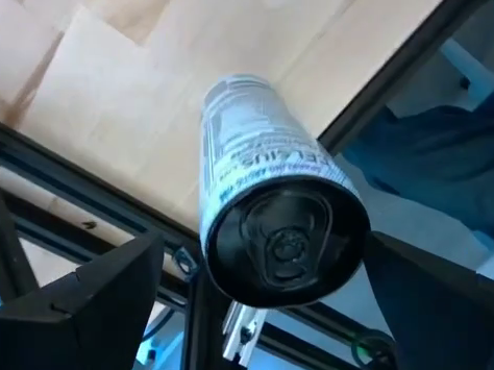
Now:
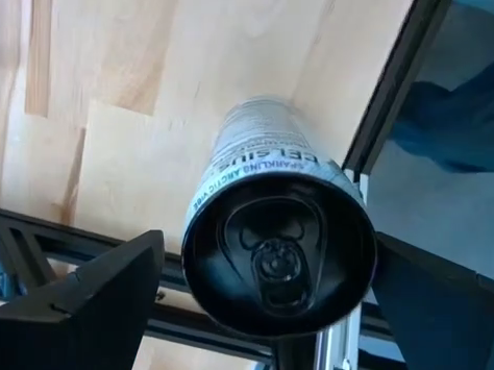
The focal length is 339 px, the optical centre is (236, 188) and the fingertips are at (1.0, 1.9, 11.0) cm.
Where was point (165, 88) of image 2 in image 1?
[162, 24]
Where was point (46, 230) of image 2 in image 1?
out of view
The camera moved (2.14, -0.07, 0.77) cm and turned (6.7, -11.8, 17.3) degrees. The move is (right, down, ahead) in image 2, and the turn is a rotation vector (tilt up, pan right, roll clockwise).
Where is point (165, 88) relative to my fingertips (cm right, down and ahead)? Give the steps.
In image 1: (162, 24)
Lens distortion: small
Corrected for the turn = (162, 24) rotated by (-6.7, 11.8, -17.3) degrees = (198, 91)
Parallax in x = 198 - 165 = 33 px
Pixels from centre = 198 - 236 = -38 px
Depth = (focal length * move right - pixels from centre * move ahead) / parallax = (339 * 2.14 - (-38) * 0.77) / 33 = (725.46 - (-29.26)) / 33 = 754.72 / 33 = 22.9 cm
Right of the camera = (x - centre x) * depth / focal length = (165 - 236) * 22.9 / 339 = -4.8 cm
Down from the camera = (y - centre y) * depth / focal length = (88 - 188) * 22.9 / 339 = -6.8 cm
Offset = (right, down, depth) - fingertips = (-4.8, -6.8, 22.9) - (1.0, 1.9, 11.0) = (-5.8, -8.7, 11.9) cm
Would the fingertips close on that exact spot? no
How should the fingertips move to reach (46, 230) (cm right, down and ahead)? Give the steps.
In image 1: out of view, so can't triangulate
Depth by eye: about 25.5 cm
Right of the camera: about -14.5 cm
Down from the camera: about 3.3 cm
Offset = (right, down, depth) - fingertips = (-14.5, 3.3, 25.5) - (1.0, 1.9, 11.0) = (-15.5, 1.4, 14.5) cm
Would the fingertips close on that exact spot? no
